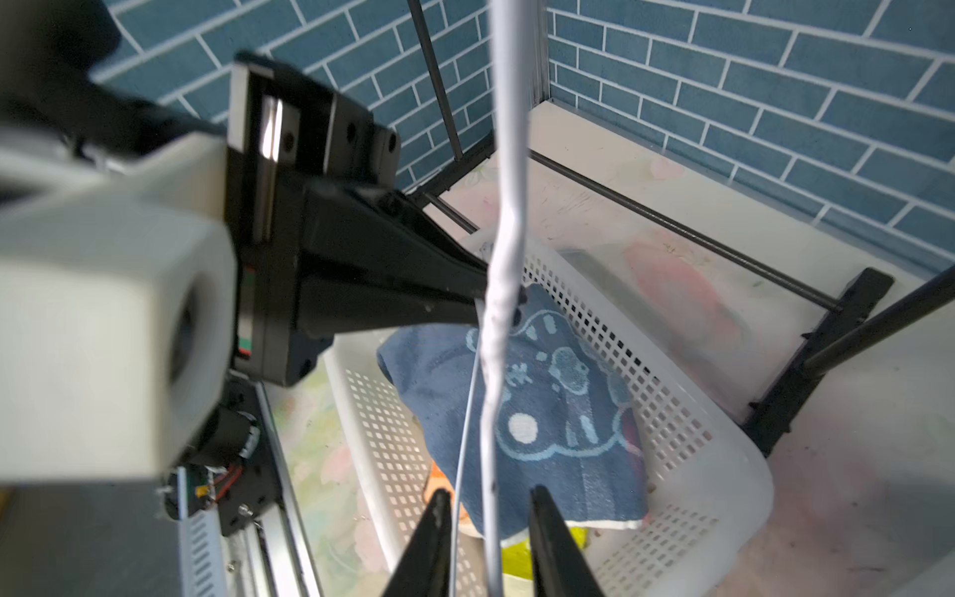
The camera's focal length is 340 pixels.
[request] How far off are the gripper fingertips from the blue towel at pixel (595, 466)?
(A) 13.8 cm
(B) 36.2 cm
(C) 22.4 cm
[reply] (C)
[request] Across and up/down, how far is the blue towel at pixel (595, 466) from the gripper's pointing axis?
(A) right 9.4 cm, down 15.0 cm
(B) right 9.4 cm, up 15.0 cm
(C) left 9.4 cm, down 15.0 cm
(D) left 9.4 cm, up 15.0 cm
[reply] (A)
